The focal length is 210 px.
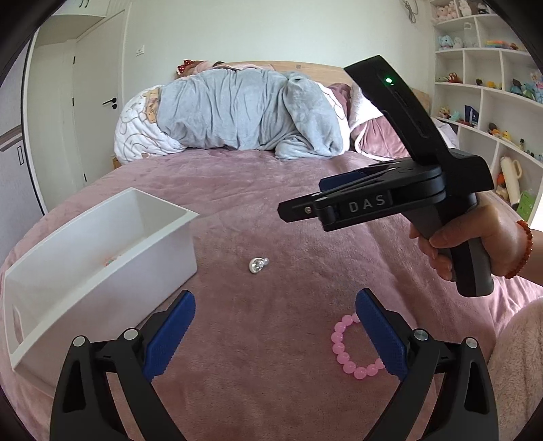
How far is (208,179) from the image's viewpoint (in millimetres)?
584

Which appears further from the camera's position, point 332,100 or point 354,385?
point 332,100

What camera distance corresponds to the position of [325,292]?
23.5 centimetres

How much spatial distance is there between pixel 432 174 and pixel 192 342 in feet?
0.81

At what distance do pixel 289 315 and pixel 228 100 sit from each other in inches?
34.29

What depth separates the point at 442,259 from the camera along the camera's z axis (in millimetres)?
130

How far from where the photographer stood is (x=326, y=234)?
328 millimetres

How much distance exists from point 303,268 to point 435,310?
0.19 meters

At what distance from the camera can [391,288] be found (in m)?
0.24

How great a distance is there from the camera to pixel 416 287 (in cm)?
22.9

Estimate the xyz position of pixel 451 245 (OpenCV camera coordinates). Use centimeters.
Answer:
(13.2, 0.9, 11.3)

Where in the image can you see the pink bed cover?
[272,210]

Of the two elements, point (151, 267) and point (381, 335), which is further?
point (151, 267)

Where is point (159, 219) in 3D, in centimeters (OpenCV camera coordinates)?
(-17.4, -2.2, 28.3)

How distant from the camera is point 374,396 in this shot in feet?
0.42

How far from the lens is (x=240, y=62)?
1051mm

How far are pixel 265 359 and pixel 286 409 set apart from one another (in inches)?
2.23

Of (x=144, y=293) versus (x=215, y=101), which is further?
(x=215, y=101)
